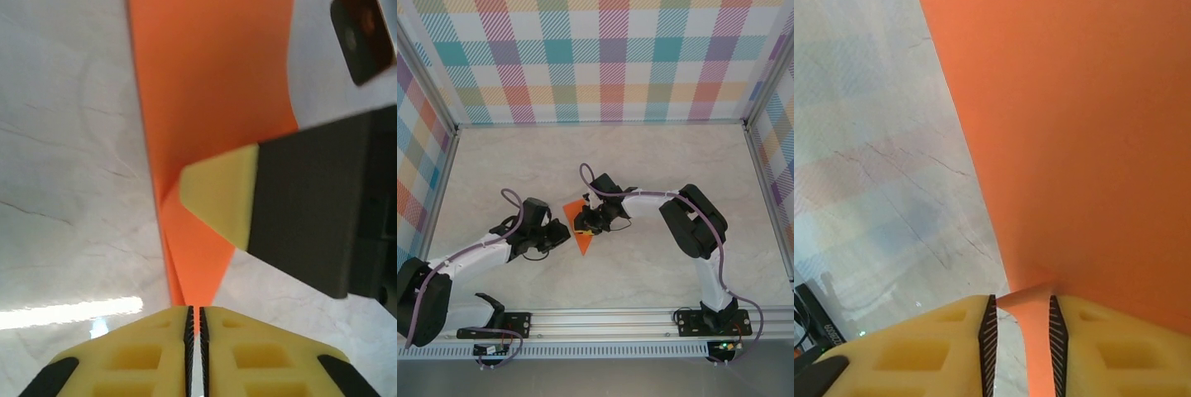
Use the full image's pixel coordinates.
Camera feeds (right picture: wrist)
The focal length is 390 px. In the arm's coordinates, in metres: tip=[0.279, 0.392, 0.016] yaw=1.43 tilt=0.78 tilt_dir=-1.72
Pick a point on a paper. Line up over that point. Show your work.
Paper: at (1151, 108)
Going straight down, the gripper lands at: (1035, 304)
Offset right in the picture ≈ 0.022 m
Offset up in the picture ≈ 0.054 m
Picture right, in the arm's axes = (cos(yaw), sin(yaw)) = (cos(1.43), sin(1.43)) = (0.140, 0.990)
Picture up, in the arm's axes = (-sin(yaw), cos(yaw)) = (-0.990, 0.140)
Move = offset right · picture right + offset up · picture up = 0.022 · (0.140, 0.990) + 0.054 · (-0.990, 0.140) = (-0.050, 0.029) m
Goal = tip + move = (0.279, 0.392) + (-0.050, 0.029) = (0.229, 0.421) m
Length of the move = √((-0.050)² + 0.029²) = 0.058 m
Lined up before moving (within 0.02 m)? 0.058 ≥ 0.02, so no
